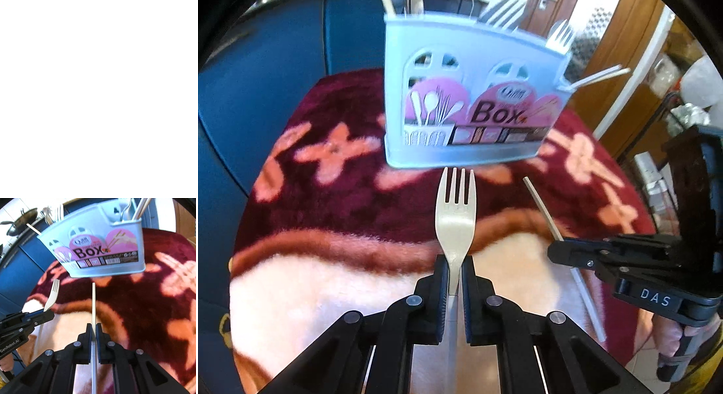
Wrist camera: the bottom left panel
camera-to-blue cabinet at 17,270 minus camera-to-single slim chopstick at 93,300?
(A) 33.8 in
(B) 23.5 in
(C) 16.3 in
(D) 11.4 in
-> D
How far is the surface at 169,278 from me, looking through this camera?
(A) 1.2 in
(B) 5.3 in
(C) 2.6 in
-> B
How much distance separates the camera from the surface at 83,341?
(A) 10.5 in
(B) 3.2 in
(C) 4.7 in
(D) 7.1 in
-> B
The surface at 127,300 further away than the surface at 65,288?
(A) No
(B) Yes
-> A
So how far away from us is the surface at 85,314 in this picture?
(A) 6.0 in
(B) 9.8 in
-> A
